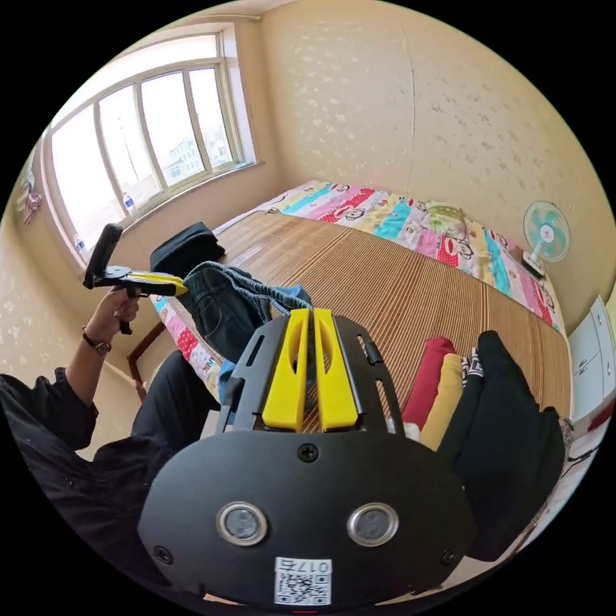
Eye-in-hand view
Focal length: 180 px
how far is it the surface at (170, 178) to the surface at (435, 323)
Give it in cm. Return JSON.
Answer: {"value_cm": 208.9}
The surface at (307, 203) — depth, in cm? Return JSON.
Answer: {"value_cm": 117.2}
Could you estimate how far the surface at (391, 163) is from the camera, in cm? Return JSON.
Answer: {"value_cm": 103.3}
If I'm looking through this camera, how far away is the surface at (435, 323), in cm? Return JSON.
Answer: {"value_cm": 49.7}
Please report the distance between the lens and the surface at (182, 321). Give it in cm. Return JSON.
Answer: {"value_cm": 60.2}
